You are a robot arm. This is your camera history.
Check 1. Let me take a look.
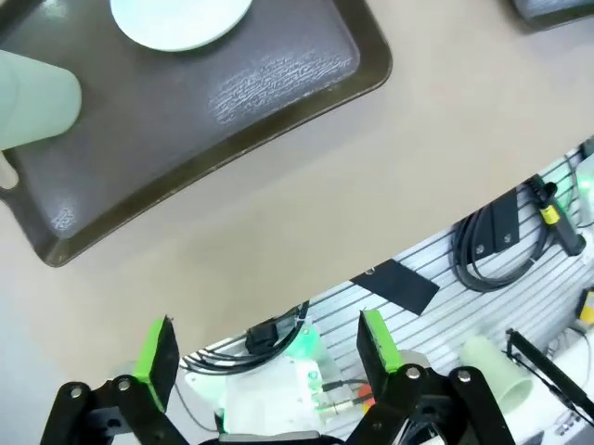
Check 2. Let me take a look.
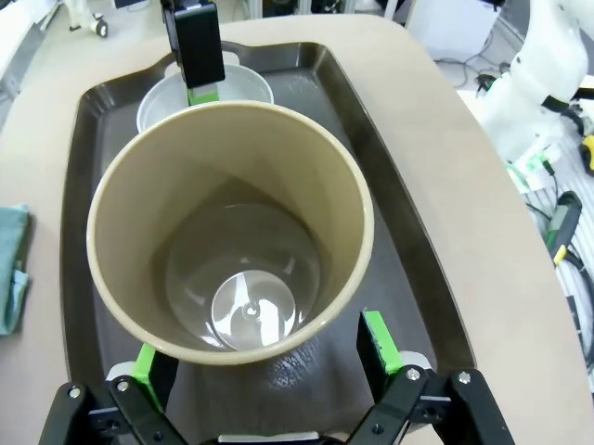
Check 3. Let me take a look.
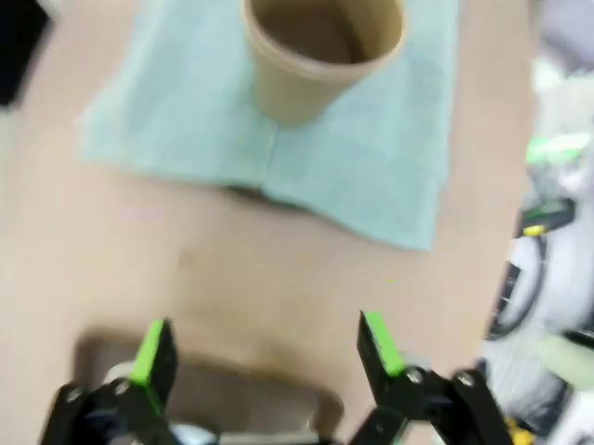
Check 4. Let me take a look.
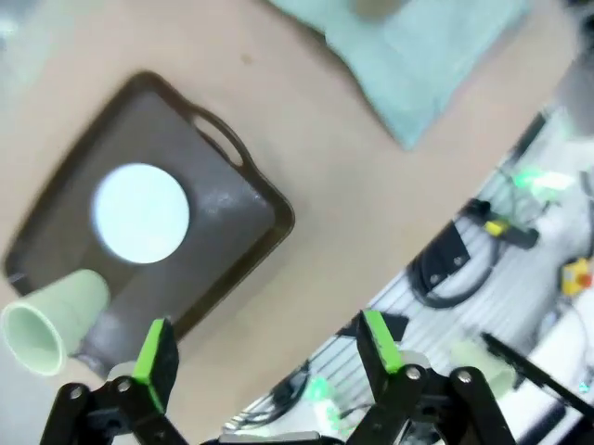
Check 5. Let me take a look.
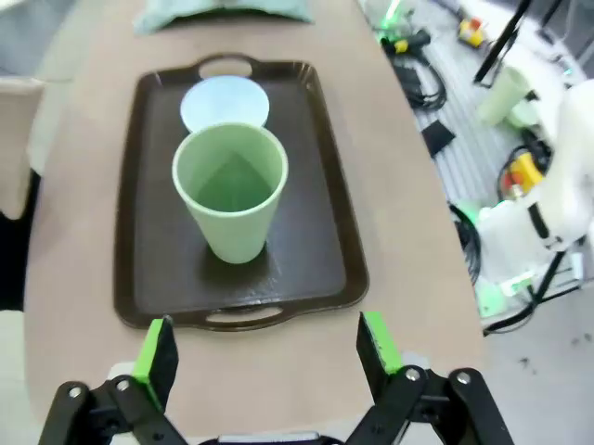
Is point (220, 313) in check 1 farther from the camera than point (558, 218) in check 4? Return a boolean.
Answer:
False
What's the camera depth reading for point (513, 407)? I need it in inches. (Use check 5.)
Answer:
~45.7 in.
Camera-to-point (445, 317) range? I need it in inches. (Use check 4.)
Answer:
~26.0 in.
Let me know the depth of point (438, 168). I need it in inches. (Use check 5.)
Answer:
~26.1 in.
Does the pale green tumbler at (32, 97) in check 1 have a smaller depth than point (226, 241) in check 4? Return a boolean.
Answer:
True
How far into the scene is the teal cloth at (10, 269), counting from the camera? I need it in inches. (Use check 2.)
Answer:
~9.0 in.
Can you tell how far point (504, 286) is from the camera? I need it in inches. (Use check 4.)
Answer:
~26.2 in.
